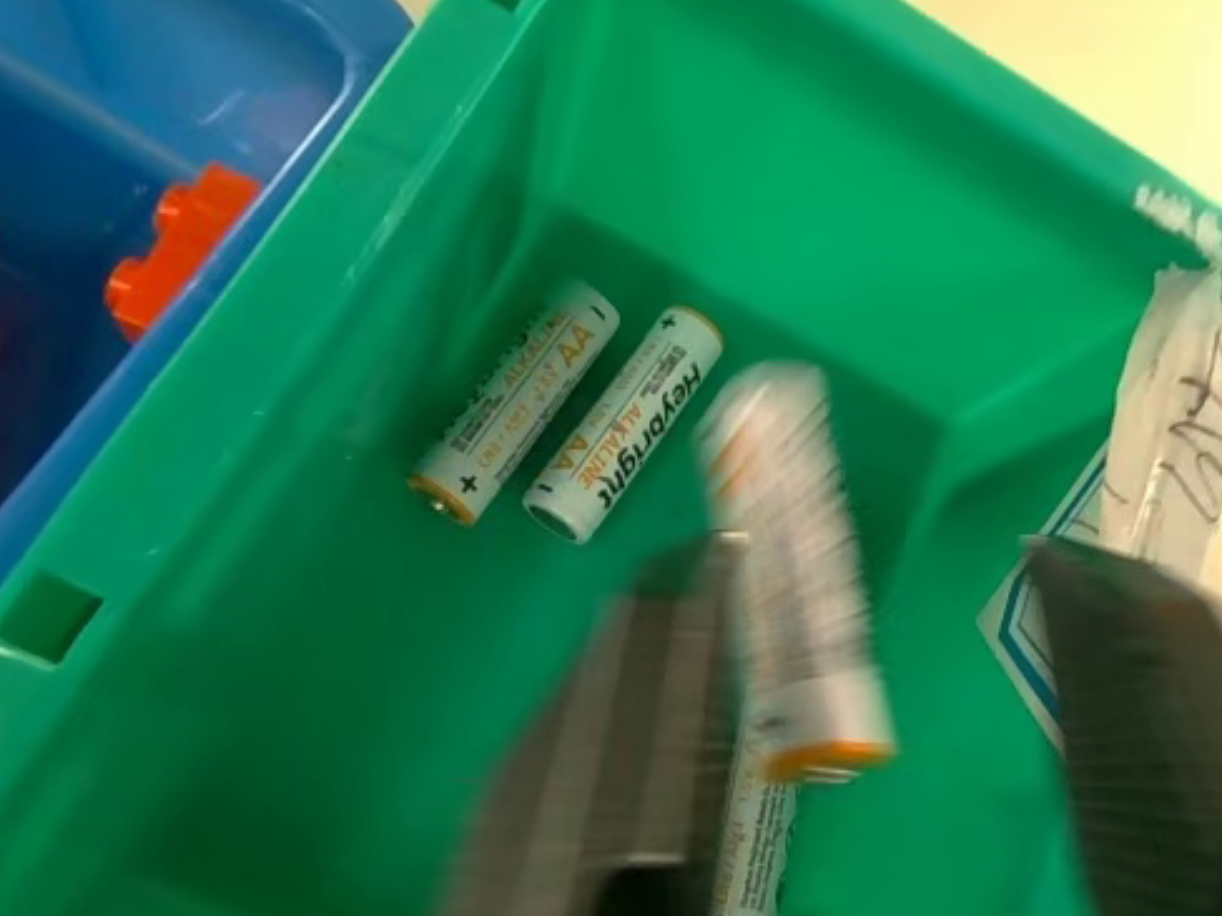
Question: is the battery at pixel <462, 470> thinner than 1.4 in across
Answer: yes

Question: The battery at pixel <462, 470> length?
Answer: around 2.1 in

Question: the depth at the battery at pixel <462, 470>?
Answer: around 7.2 in

